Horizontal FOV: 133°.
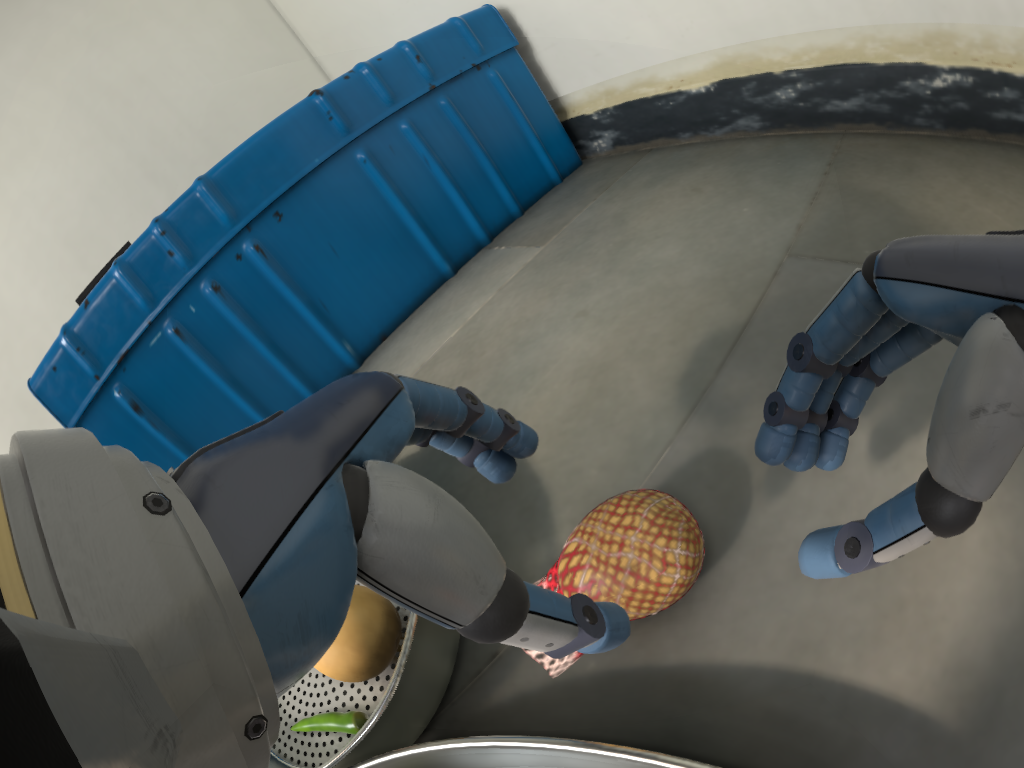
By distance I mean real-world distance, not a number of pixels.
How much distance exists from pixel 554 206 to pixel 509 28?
1.075 feet

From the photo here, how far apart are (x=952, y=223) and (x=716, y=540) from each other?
310mm

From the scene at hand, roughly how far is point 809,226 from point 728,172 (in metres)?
0.173

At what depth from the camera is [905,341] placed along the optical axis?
0.103m

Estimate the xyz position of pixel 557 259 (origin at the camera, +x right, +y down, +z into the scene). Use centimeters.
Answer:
(5.1, -14.0, 48.2)

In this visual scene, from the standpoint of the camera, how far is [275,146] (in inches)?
17.24

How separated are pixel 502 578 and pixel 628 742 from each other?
0.132 m

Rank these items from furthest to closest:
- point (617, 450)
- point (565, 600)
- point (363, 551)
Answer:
point (617, 450) → point (565, 600) → point (363, 551)

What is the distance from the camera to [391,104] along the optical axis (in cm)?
50.3

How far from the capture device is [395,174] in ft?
1.774

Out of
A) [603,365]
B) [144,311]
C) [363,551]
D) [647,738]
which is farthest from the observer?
[144,311]

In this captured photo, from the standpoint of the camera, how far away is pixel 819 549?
0.317 ft

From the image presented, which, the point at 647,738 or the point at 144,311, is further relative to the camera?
the point at 144,311

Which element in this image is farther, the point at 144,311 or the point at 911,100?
the point at 144,311

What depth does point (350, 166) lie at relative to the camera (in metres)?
0.504

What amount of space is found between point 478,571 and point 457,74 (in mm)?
678

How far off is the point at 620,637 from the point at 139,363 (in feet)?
1.894

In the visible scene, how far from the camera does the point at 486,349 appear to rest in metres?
0.424

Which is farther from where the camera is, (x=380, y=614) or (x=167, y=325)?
(x=167, y=325)

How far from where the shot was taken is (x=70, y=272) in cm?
77.2

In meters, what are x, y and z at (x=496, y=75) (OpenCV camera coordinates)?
(-0.024, -0.480, 0.573)

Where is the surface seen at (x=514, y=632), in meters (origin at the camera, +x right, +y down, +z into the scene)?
(0.001, 0.054, 0.086)

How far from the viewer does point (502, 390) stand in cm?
36.2
